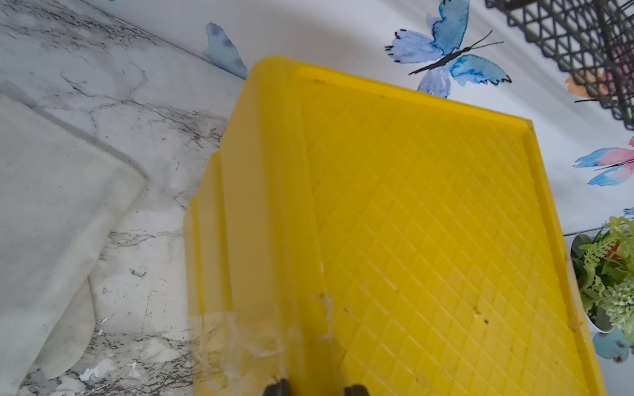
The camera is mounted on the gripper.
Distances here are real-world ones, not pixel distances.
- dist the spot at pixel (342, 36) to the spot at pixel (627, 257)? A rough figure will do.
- 42 centimetres
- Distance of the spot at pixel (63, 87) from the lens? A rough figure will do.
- 28 centimetres
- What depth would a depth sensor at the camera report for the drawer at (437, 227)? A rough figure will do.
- 14 centimetres
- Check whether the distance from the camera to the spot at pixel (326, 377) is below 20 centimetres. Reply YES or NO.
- YES
